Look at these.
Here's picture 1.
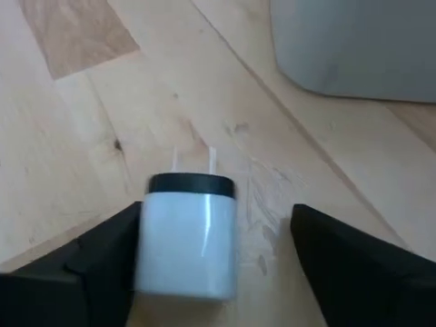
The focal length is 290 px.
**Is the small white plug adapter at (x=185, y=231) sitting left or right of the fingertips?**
Left

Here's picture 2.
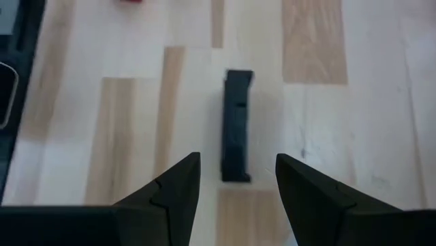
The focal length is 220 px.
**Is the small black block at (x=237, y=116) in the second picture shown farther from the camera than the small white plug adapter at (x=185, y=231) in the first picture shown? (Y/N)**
Y

